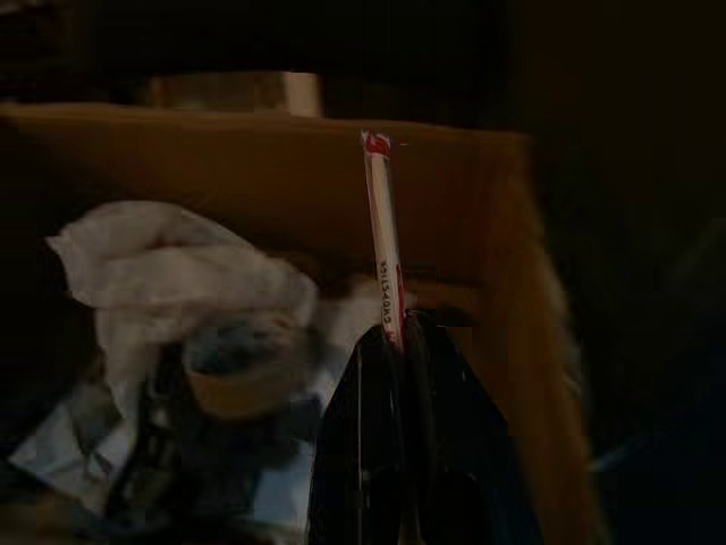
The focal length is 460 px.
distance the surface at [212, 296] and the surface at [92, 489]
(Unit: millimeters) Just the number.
164
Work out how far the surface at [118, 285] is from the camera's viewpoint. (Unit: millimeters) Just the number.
344
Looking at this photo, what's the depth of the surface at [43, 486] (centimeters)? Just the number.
34.6
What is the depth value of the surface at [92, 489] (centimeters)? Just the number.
33.6
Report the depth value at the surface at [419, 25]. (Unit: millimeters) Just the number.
439
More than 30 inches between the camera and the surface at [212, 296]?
No.
